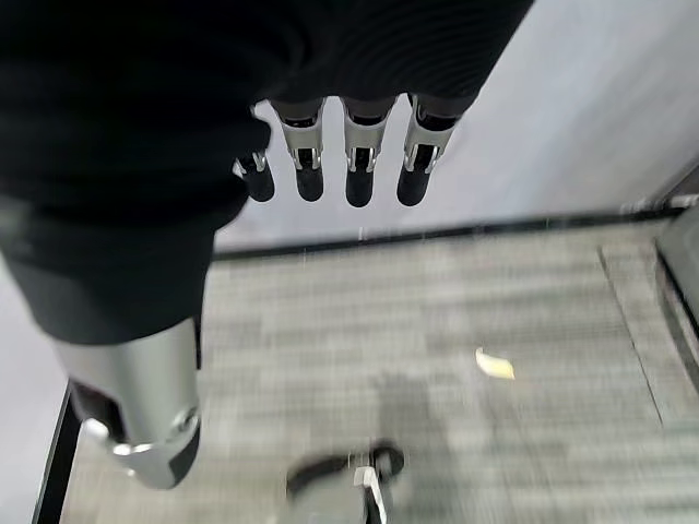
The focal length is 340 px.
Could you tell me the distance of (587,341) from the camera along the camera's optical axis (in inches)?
21.17

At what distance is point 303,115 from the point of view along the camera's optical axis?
0.130m

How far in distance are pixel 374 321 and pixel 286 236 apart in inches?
9.69

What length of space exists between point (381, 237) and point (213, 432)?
476mm

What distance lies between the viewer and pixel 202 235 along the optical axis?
7.3 cm

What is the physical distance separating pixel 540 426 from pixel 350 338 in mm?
314

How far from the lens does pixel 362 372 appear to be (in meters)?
0.593

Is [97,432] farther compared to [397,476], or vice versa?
[397,476]

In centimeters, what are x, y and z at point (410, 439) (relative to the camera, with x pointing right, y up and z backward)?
(11.8, -24.8, -53.4)

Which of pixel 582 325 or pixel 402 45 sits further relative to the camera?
pixel 582 325

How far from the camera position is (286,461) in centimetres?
56.1

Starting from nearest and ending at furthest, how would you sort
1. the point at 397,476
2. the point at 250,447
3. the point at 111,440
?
the point at 111,440
the point at 397,476
the point at 250,447

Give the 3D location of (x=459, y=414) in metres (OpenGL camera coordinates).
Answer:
(0.194, -0.210, -0.534)

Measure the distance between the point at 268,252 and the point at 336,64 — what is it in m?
0.681

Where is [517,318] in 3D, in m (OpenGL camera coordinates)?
(0.304, -0.066, -0.574)

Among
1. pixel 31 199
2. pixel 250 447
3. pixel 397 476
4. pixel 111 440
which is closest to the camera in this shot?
pixel 31 199

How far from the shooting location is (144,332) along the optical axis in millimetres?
70

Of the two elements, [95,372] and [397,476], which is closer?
[95,372]

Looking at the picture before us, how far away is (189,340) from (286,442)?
55.7 centimetres

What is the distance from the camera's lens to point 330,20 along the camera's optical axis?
2.50 inches

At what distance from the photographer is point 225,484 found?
568 millimetres

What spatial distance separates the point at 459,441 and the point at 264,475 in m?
0.310

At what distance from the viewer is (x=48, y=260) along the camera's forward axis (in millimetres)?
59
